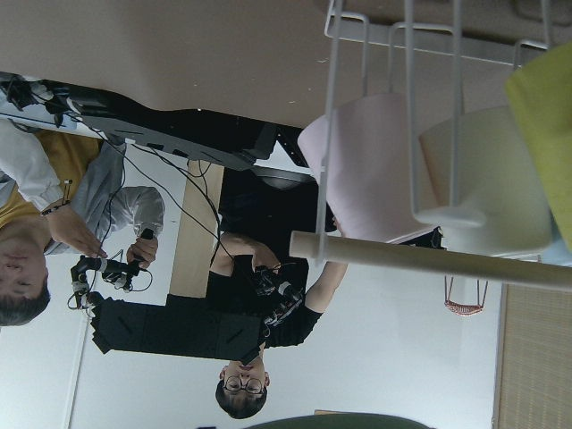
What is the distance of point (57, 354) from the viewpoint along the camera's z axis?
223.4cm

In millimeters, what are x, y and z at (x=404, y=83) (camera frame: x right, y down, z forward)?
(111, -126, 391)

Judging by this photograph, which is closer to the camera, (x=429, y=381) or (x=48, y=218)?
(x=48, y=218)

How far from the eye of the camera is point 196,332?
1070mm

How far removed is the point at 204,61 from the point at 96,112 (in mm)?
220

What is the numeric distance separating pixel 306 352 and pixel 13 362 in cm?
157.6

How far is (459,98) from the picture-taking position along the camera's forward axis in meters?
0.235

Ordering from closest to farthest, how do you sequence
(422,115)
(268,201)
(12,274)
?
(422,115), (12,274), (268,201)

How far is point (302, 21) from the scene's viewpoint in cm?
31.5

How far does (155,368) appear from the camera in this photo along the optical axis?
232.4 centimetres

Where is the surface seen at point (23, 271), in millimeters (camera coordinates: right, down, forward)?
(-709, 146, 1118)

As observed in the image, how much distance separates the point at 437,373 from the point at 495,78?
2548mm

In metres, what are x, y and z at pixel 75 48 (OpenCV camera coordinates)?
(-0.206, -0.164, 0.404)

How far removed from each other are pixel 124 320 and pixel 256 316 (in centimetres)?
33.1

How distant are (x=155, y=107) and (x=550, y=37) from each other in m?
0.411

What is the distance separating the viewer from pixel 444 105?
1.393ft

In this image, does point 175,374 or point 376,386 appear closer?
point 175,374

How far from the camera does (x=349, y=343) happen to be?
8.137ft

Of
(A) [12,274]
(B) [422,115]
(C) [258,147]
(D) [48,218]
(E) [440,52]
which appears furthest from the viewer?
(D) [48,218]

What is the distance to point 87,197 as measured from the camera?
1360 millimetres

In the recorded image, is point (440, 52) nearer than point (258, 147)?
Yes

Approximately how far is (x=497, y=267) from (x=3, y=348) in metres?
2.616

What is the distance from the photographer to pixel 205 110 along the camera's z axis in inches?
22.53
